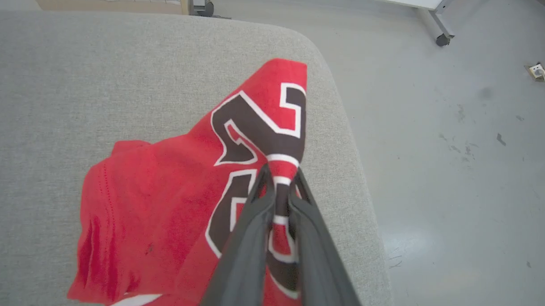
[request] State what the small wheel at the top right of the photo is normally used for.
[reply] It lets the thing it's attached to roll across the floor.
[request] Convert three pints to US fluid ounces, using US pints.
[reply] 48 US fluid ounces
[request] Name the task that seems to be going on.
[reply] Handling or folding cloth
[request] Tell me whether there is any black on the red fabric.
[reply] Yes, the red fabric has black markings with white outlines.
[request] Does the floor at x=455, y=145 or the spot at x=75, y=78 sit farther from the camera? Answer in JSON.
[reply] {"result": "floor"}
